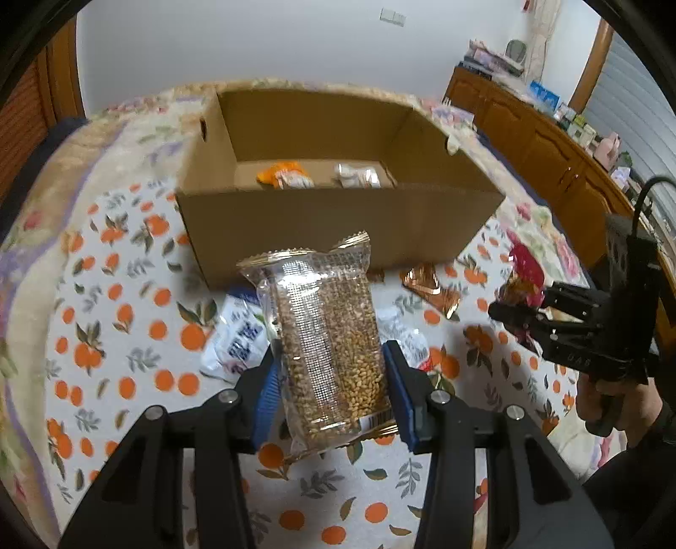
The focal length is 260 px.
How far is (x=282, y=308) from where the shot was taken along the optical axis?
3.90 inches

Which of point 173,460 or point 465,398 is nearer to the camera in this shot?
point 173,460

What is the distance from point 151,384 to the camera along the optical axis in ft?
0.569

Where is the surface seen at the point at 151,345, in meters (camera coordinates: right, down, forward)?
(-0.173, 0.061, 0.192)

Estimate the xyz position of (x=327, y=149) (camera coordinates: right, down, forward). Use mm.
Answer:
(-13, -212, 383)

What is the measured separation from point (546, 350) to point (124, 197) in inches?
20.51

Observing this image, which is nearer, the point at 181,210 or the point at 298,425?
the point at 298,425

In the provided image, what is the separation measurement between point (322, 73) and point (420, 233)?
64.16 inches

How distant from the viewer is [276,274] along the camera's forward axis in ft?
0.339

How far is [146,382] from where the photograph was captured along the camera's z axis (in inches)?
6.80

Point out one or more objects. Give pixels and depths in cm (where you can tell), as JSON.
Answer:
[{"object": "clear grain bar pack", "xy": [325, 338]}, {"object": "cardboard box", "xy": [338, 220], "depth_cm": 19.8}]

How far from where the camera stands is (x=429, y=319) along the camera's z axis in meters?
0.272

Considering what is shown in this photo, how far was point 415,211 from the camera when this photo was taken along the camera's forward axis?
8.35 inches

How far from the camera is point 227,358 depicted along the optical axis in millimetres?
191

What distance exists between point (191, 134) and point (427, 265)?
0.554 m

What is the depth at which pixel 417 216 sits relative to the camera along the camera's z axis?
21.9 cm

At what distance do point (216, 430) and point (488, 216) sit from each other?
0.303m

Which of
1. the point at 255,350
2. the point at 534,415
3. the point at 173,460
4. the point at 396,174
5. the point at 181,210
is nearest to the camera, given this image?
the point at 173,460
